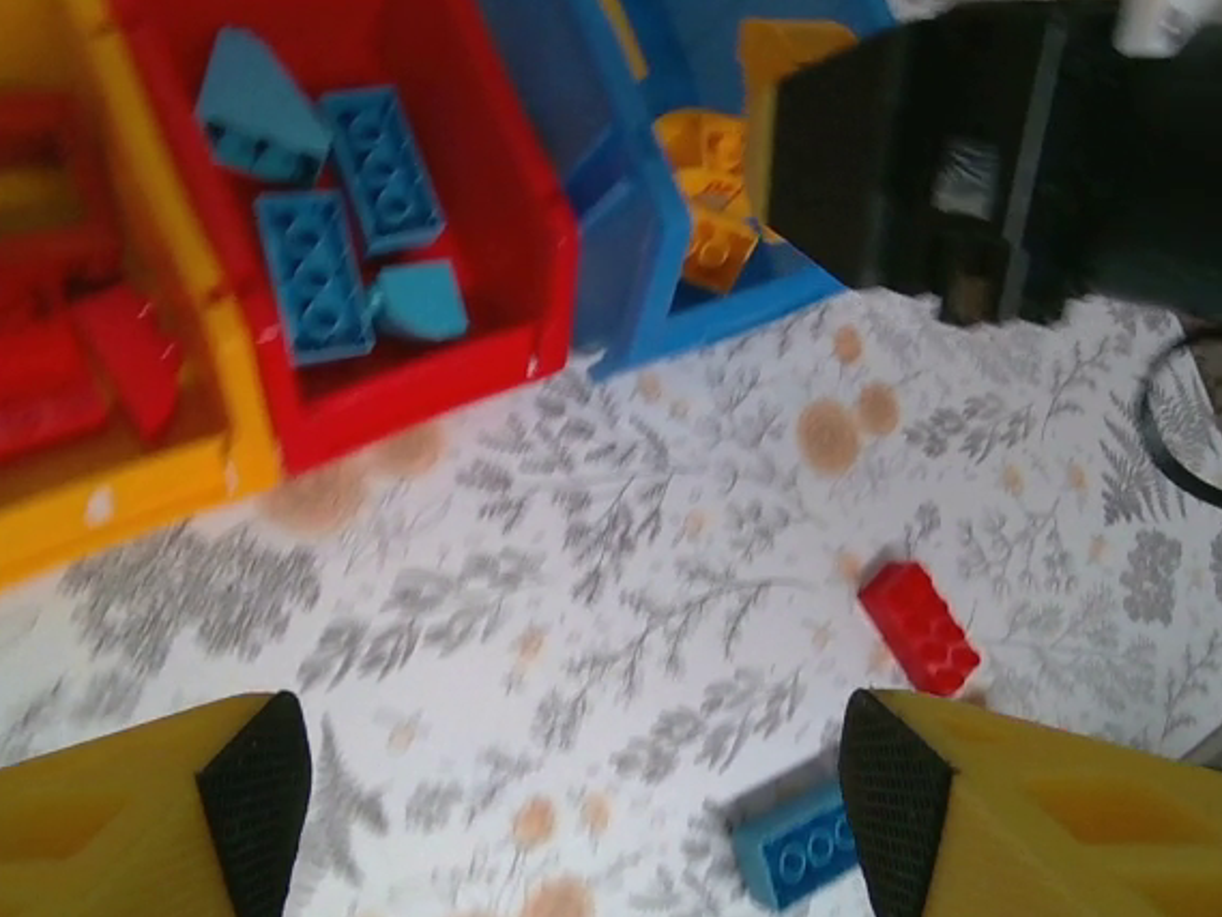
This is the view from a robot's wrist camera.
If this image were split down the middle into two tiles, which tile would lack the blue brick at (x=383, y=166), right or left? right
If you push the blue brick at (x=383, y=166) toward the centre of the photo, on which side of it are you, left or right? left
